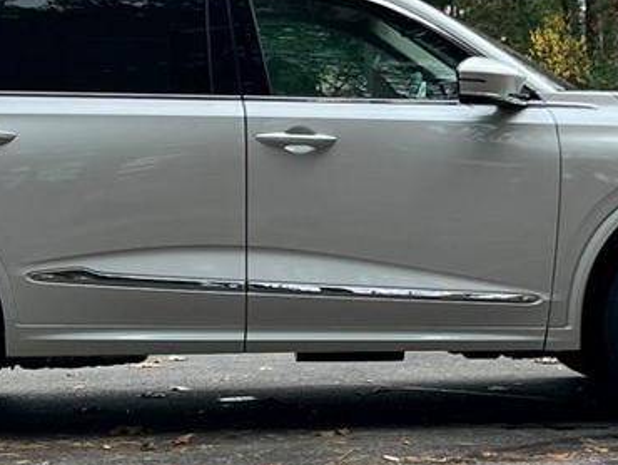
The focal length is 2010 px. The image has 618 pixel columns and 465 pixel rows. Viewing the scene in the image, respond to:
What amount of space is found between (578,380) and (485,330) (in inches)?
79.9

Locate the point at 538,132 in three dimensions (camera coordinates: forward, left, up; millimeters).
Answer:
(7953, -906, 392)

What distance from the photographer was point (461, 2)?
50576 millimetres

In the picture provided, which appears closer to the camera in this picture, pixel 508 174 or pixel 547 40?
pixel 508 174

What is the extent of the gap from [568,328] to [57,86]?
2.25m

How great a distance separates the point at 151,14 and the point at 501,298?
5.92ft

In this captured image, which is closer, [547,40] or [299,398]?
[299,398]

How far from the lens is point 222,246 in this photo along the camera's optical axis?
786 cm

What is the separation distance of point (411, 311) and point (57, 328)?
1396 millimetres

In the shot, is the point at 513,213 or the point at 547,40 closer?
the point at 513,213

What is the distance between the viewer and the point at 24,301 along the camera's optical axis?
25.8 feet

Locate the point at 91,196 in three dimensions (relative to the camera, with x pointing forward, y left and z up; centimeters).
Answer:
(783, 85, 14)

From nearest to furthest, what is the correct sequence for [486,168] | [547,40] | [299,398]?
[486,168]
[299,398]
[547,40]

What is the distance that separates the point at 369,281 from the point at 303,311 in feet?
0.94

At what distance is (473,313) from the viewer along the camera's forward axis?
7951mm

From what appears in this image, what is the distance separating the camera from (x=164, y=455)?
7645 mm

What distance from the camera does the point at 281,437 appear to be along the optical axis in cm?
809

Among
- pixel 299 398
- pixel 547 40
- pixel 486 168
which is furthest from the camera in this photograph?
pixel 547 40

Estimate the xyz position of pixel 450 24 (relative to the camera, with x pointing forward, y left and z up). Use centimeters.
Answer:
(812, -57, 84)

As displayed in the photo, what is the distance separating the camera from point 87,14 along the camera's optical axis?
805cm

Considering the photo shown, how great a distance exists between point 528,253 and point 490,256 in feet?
0.51

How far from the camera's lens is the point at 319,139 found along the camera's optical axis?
308 inches

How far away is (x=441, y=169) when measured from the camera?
790 cm
